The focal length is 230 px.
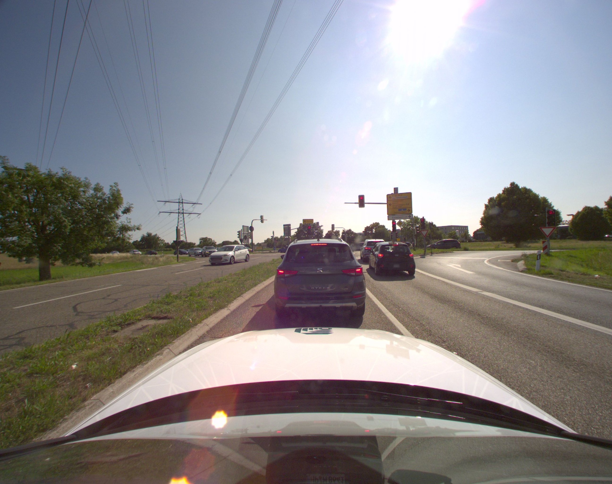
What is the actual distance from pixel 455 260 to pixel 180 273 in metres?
17.6

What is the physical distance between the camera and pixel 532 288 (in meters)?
7.02

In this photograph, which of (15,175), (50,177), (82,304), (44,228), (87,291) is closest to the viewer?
(82,304)

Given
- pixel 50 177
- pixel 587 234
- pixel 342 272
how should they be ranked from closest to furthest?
pixel 342 272 < pixel 50 177 < pixel 587 234

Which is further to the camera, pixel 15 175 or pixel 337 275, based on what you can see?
pixel 15 175

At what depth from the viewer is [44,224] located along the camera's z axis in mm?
12327

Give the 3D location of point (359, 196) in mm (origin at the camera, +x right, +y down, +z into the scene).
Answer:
(5415, -4745, 24929)

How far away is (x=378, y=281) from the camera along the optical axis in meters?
8.67

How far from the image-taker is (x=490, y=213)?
39.0 m

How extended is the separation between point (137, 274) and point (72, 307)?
22.7 feet

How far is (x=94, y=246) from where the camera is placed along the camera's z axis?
15391 mm

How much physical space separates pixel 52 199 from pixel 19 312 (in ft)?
27.1

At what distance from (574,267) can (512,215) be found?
31.6 metres

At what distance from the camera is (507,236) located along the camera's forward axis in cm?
3734

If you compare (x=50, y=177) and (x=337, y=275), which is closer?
(x=337, y=275)

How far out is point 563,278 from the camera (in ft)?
28.6

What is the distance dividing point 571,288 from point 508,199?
39440mm

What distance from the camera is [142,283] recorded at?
8.90 m

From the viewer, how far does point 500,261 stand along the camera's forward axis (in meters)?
14.4

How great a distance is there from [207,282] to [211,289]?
5.82ft

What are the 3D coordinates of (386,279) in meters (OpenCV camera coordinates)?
(2.97, 1.51, 8.98)

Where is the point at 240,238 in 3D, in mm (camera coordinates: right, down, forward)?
(-10041, -265, 33113)

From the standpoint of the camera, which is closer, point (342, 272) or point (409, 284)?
point (342, 272)
